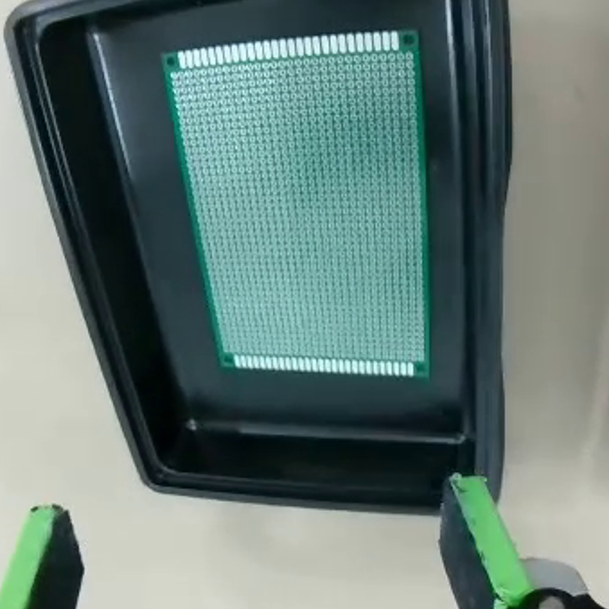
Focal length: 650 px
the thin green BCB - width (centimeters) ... 8
